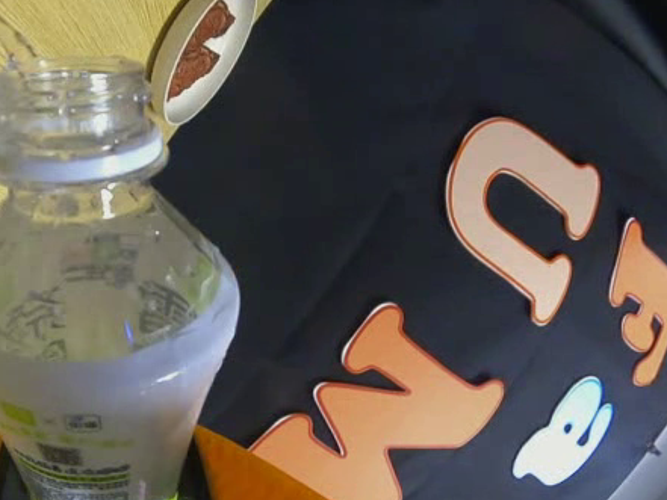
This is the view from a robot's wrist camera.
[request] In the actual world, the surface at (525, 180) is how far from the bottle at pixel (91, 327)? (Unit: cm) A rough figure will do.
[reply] 85
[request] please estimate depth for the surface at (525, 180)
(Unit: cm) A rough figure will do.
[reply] 81
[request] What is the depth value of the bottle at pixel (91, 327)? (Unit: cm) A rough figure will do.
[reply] 7
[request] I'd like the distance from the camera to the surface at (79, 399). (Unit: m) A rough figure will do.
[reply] 0.07
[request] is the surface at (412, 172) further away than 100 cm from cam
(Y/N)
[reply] N.
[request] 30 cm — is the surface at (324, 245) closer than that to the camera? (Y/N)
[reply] N.
